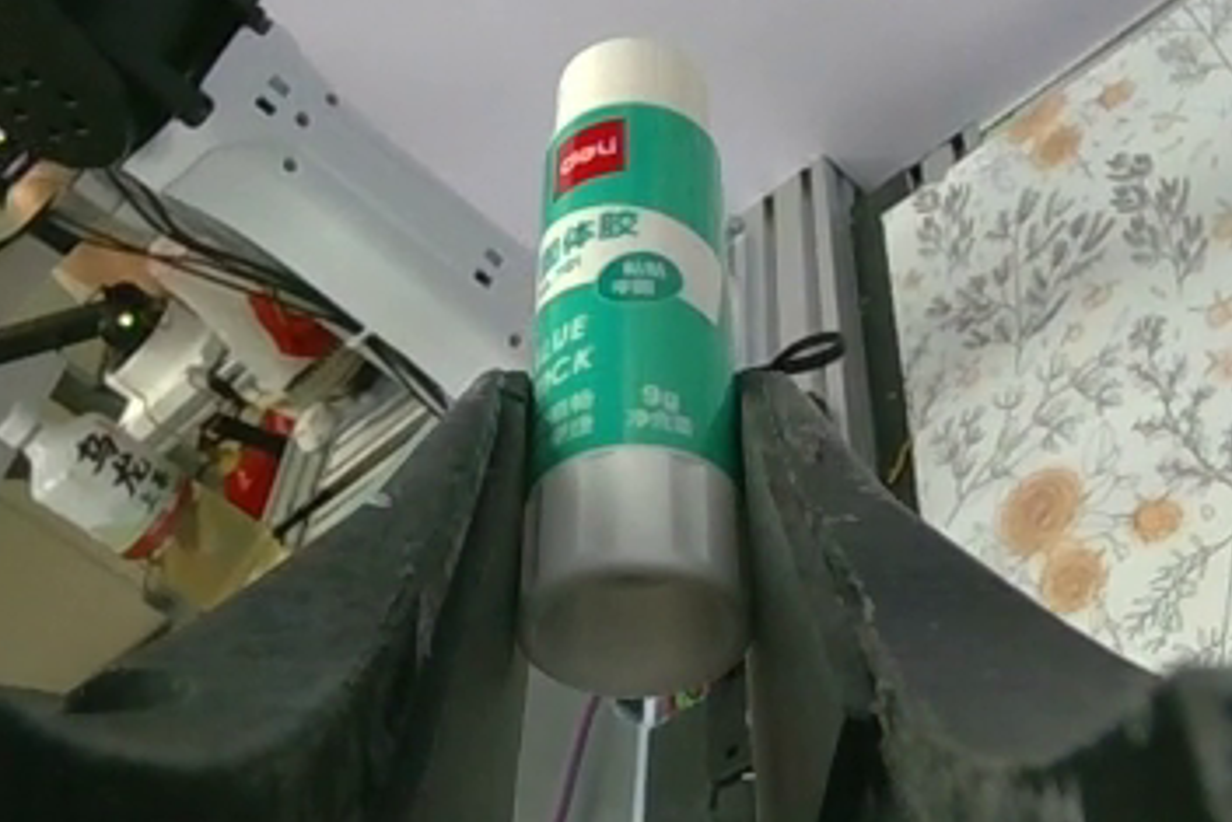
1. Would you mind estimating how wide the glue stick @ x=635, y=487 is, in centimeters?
1.8 centimeters.
